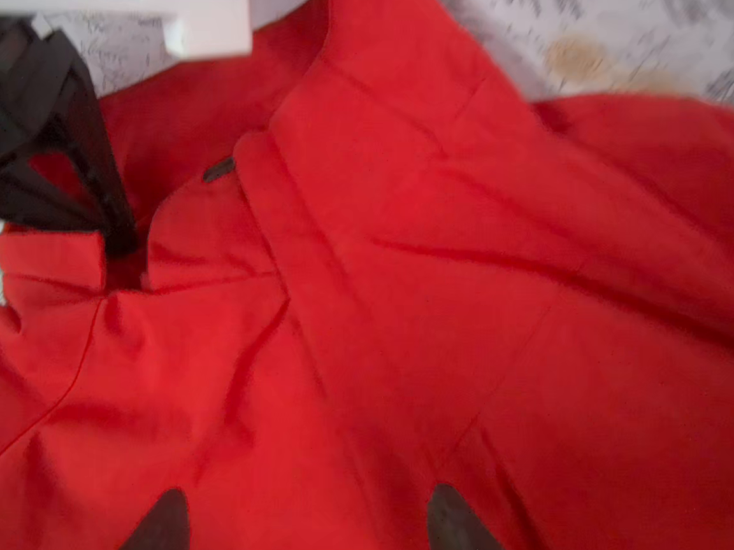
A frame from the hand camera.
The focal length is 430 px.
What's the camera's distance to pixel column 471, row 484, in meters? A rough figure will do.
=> about 0.17 m
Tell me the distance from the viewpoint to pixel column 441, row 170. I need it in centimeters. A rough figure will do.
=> about 20 cm
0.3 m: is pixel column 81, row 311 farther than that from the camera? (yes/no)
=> no
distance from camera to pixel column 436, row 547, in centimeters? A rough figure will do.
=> about 10 cm
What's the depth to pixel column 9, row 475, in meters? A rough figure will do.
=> about 0.16 m
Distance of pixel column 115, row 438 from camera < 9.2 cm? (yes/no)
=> no
